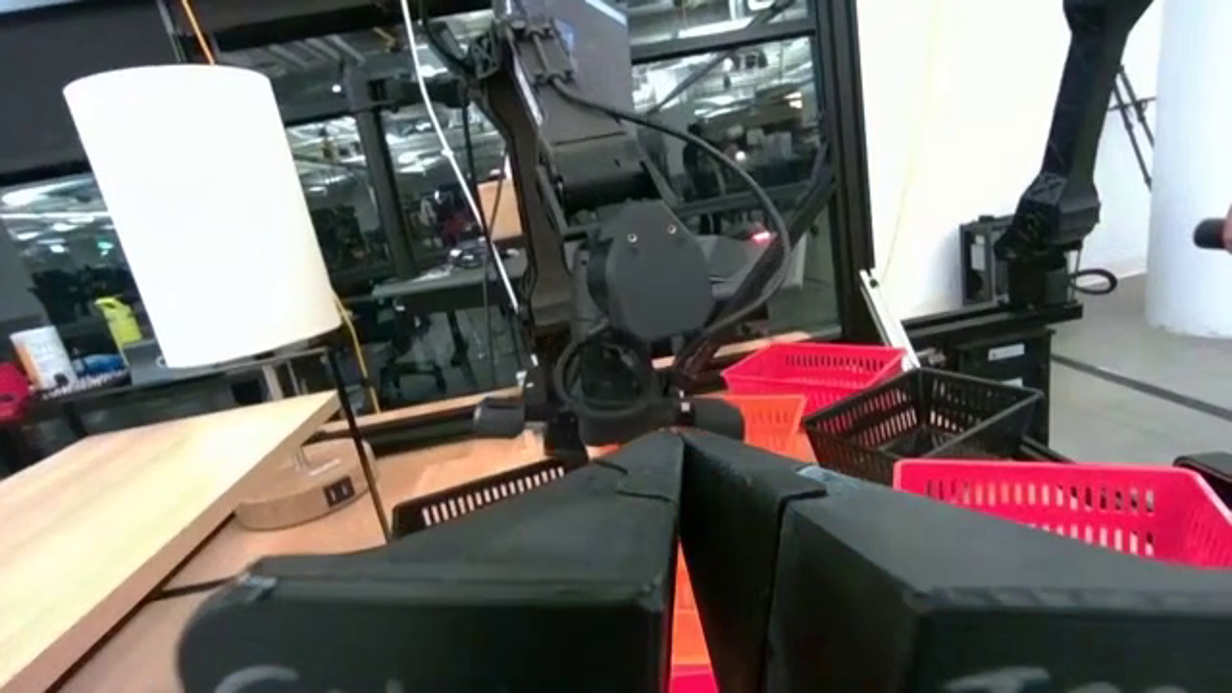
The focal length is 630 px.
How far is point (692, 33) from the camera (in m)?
3.128
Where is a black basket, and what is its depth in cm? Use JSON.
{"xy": [934, 412], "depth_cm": 54.4}
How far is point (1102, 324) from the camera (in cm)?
259.4
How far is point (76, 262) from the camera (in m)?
2.805
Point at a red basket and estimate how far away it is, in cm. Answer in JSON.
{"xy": [1144, 511], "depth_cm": 34.0}
